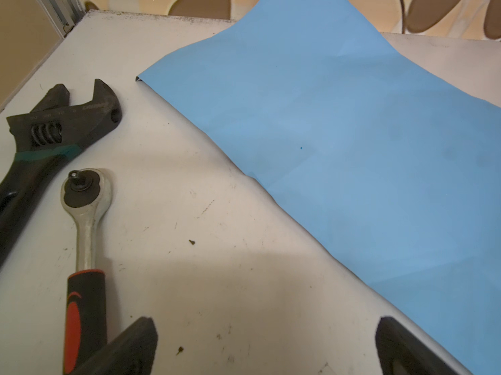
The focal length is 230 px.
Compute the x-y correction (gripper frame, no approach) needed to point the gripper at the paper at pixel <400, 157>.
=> 12.6 centimeters right, 2.8 centimeters up
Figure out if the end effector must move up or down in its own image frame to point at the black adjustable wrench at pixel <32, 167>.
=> up
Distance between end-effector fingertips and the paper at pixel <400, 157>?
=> 19.2 centimeters
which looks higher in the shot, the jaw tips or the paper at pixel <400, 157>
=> the paper at pixel <400, 157>
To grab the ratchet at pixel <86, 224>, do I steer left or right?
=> left
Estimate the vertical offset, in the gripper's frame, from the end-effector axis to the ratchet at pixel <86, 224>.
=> 0.9 centimeters up
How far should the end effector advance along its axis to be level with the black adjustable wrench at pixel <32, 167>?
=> 10.2 centimeters
